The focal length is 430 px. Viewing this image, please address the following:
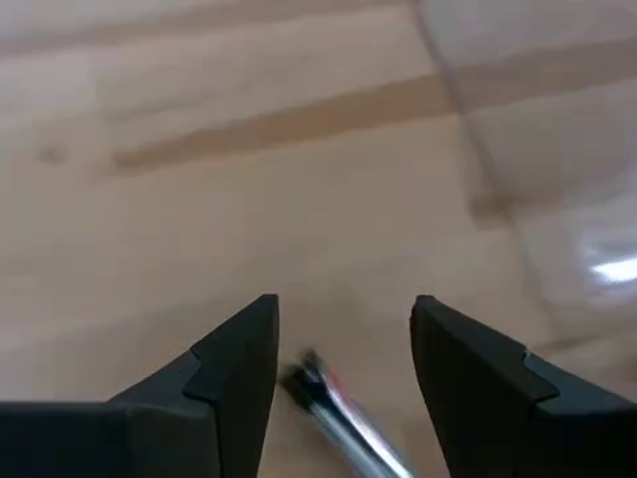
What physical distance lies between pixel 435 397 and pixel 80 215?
111mm

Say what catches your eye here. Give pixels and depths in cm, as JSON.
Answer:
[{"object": "slim battery", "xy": [335, 406], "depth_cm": 13.2}]

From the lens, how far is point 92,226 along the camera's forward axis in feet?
0.42

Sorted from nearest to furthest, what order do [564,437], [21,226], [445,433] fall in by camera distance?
[564,437] < [445,433] < [21,226]

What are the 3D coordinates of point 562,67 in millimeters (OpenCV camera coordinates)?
(95, -67, 169)

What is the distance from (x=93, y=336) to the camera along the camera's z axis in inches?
4.87

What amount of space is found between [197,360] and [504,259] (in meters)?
0.12

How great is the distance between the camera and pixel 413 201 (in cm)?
14.9

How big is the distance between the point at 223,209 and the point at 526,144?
0.11m

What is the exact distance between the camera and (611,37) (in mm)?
175

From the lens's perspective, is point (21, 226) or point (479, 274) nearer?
point (21, 226)

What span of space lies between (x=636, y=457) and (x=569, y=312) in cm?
12.4

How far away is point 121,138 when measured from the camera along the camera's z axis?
0.13m

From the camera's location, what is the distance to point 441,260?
0.15 meters

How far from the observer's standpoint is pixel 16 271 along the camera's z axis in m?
0.12

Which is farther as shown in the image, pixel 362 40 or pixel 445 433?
pixel 362 40

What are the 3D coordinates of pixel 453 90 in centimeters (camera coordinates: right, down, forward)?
(4.9, -5.4, 15.8)

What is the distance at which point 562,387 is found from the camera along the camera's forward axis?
0.06 meters
